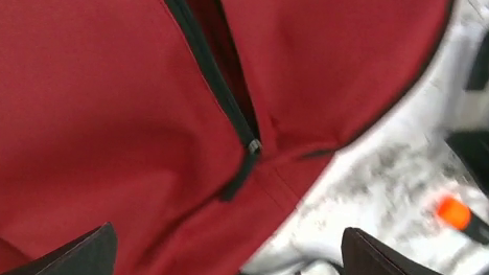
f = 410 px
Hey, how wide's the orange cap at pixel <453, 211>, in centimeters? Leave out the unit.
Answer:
2.7
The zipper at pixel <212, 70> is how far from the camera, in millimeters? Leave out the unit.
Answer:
218
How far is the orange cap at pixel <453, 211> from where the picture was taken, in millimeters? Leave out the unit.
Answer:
441
